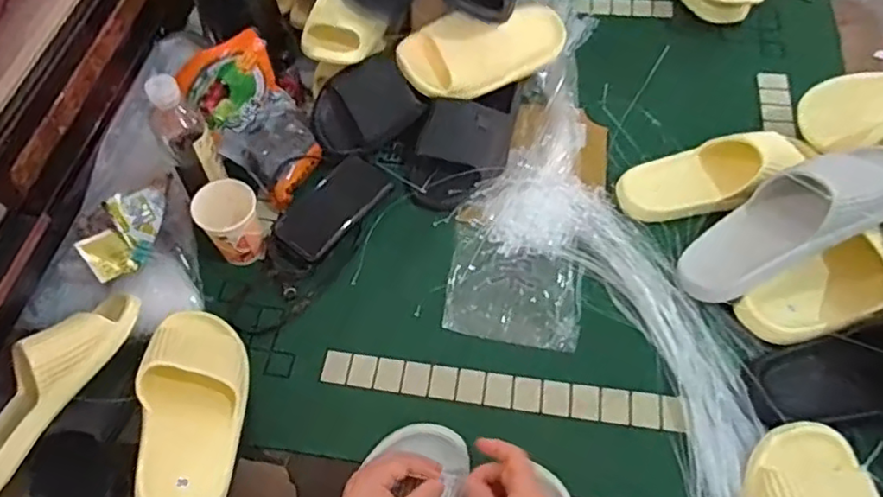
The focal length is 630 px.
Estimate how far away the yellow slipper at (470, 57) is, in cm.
84.0
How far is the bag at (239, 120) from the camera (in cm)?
80.1
